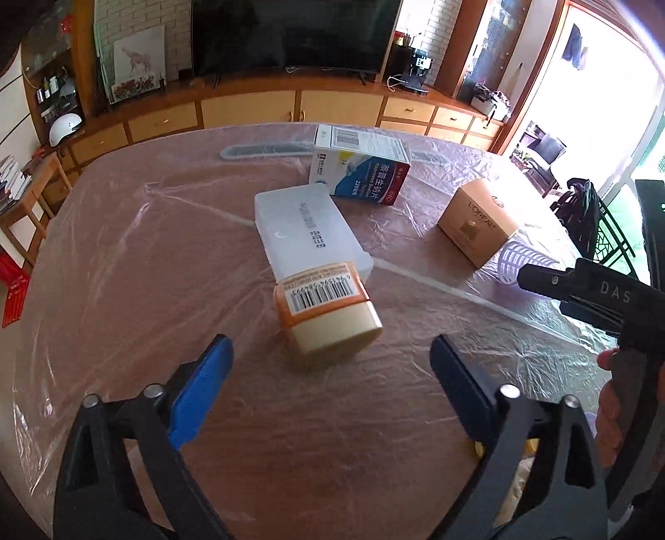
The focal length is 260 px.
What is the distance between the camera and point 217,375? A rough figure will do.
I'd say 4 in.
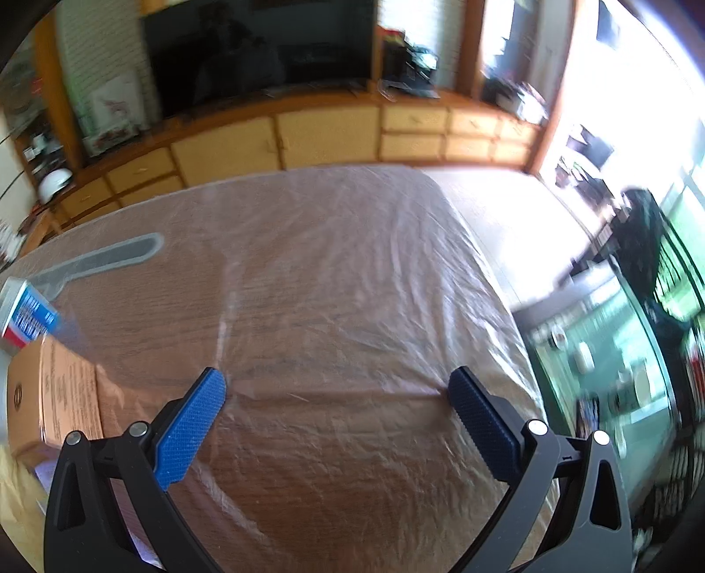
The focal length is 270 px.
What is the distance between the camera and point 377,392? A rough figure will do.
I'd say 4 in.
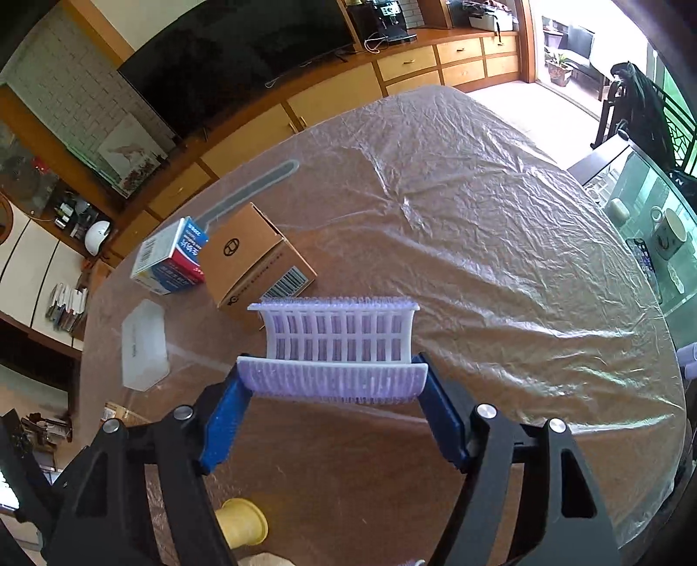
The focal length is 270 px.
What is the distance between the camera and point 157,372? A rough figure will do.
I'd say 7 in.
